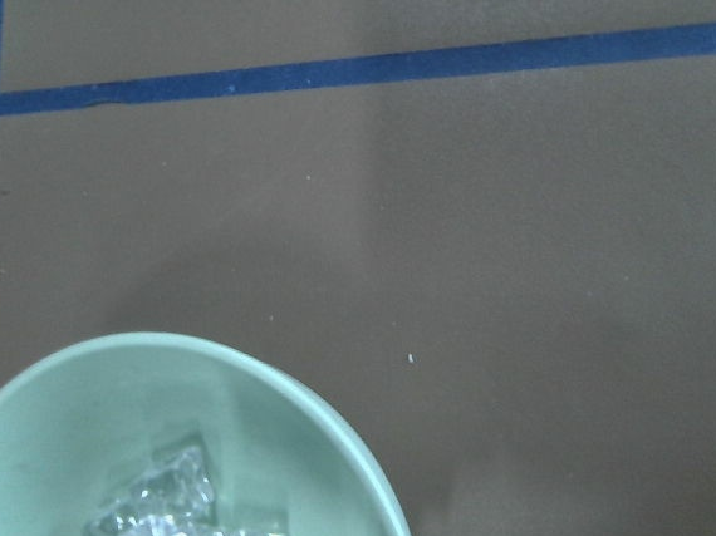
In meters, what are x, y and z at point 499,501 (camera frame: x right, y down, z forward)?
(0.045, 0.074, 0.184)

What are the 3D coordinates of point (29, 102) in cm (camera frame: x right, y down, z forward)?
(-13.6, -6.9, 24.2)

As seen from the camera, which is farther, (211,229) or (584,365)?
(211,229)

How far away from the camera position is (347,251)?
0.20 meters

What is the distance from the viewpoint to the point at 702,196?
6.96 inches

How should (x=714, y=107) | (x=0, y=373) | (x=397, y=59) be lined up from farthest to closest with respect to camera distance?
(x=0, y=373) → (x=397, y=59) → (x=714, y=107)

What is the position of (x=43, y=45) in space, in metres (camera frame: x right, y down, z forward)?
(-0.131, -0.093, 0.242)

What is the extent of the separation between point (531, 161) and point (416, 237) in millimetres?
45

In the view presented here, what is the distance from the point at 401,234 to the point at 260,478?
94 mm

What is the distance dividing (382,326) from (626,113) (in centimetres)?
10.4

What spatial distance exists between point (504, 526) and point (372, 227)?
4.17 inches

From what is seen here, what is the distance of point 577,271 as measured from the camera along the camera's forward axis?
0.18 meters

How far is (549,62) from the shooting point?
0.627 feet

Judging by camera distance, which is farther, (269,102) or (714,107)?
(269,102)

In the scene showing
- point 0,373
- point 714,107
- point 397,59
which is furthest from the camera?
point 0,373

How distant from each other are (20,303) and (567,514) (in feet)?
0.71

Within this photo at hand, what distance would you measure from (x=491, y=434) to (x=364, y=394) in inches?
1.71

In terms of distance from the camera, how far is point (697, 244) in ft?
0.58

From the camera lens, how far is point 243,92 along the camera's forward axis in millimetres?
217

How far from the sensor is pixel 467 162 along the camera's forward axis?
19.5 cm

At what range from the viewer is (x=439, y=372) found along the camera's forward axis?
192mm

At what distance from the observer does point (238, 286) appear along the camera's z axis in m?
0.21

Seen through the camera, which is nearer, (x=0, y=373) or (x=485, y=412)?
(x=485, y=412)
